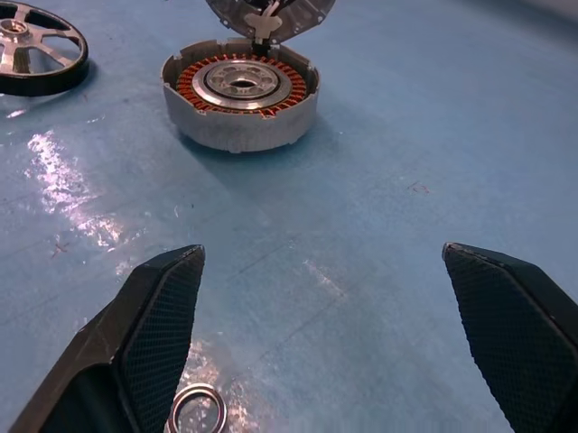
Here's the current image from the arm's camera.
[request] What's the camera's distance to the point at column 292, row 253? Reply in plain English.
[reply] Close to 18.0 cm.
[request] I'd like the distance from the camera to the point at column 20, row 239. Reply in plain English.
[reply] About 17.3 cm from the camera.
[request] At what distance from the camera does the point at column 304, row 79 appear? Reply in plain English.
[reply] The point at column 304, row 79 sits about 24.4 cm away.
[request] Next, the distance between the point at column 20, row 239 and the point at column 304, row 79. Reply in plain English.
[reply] Approximately 19.1 cm.
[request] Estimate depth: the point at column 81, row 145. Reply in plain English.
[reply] The camera is 22.0 cm from the point at column 81, row 145.
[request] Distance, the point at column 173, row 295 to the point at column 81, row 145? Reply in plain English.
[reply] Roughly 18.4 cm in a straight line.
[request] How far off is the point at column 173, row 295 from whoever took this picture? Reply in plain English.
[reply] Roughly 7.8 cm.
